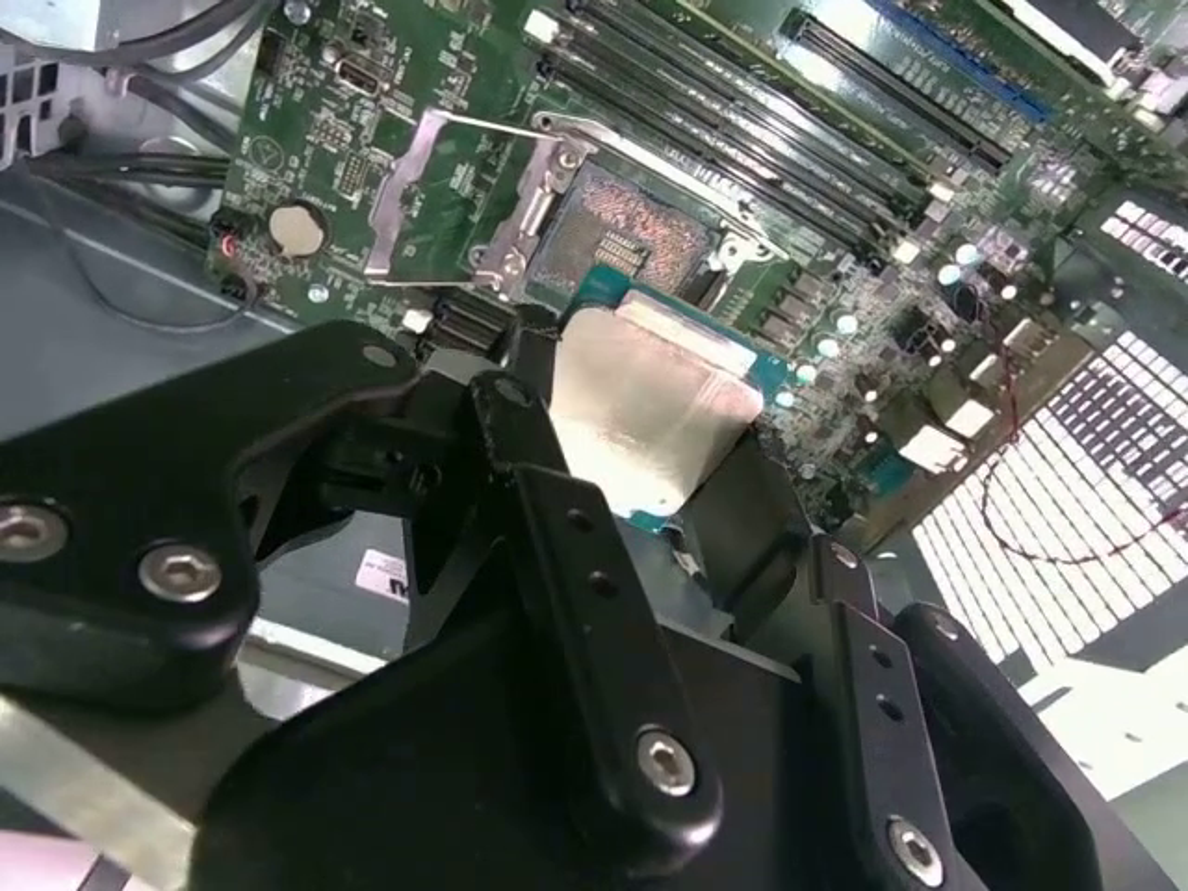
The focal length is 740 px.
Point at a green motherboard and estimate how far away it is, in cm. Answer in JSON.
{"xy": [860, 184], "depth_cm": 26.6}
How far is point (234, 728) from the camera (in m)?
0.060
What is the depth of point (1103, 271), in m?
0.269
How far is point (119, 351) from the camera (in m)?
0.249
